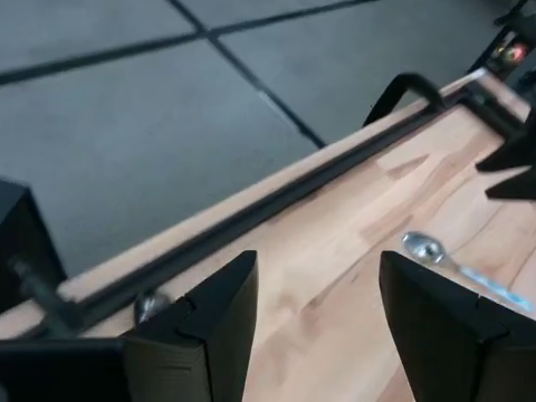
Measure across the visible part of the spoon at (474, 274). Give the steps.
Physical size ≈ 18.2 cm
Edge pixels: (403, 239), (530, 302)
Size in the image = √((530 − 403)² + (302 − 239)²) = 142 px
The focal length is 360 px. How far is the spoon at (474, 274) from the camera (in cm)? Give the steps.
Distance from the camera = focal length × physical size ÷ size in the image = 360 × 18.2 ÷ 142 = 46.1 cm
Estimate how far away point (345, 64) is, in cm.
223.9
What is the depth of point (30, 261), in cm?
68.0
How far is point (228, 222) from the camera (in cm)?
36.3
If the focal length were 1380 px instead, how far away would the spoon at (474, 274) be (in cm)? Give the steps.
Distance from the camera = focal length × physical size ÷ size in the image = 1380 × 18.2 ÷ 142 = 176.9 cm
